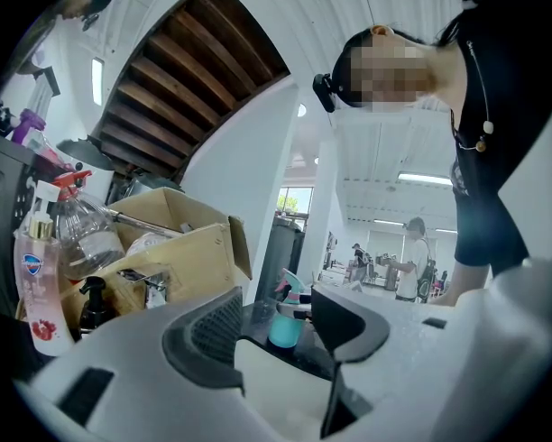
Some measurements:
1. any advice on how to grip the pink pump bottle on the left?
Grip it around the body and keep off the pump top so it doesn't dispense.
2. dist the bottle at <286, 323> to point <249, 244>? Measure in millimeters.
About 617 millimetres apart.
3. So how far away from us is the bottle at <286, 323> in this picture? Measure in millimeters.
The depth is 286 millimetres.
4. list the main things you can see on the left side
open cardboard box, several bottles
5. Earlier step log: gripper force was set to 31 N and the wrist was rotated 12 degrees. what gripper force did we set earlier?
The gripper force was set to 31 N.
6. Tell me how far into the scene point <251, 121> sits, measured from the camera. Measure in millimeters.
The camera is 1282 millimetres from point <251, 121>.
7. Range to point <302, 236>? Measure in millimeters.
1616 millimetres from the camera.
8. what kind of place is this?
bright indoor room with white walls
